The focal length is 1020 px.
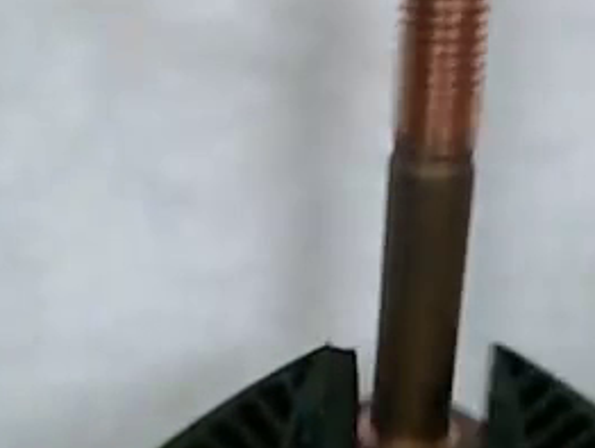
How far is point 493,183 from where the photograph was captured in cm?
14.8

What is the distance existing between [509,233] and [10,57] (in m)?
0.073

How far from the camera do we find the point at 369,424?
0.126 meters

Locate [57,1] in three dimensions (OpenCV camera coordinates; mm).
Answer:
(-30, -28, 133)

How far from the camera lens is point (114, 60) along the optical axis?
13.6 cm

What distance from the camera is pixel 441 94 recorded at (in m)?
0.105

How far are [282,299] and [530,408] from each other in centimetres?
4.7

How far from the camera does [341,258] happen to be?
150 mm

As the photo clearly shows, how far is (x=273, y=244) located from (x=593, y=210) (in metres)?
0.048

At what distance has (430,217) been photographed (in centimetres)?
11.0

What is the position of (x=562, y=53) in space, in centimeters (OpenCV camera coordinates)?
(3.7, -2.4, 14.1)

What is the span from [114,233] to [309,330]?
0.105 feet

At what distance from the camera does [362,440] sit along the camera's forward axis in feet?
0.406

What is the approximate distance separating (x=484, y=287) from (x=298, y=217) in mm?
31

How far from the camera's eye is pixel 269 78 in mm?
139

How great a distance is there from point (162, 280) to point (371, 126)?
0.037 m

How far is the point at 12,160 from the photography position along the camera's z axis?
0.141 metres

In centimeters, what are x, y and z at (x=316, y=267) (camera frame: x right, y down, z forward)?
(0.3, 0.6, 15.1)
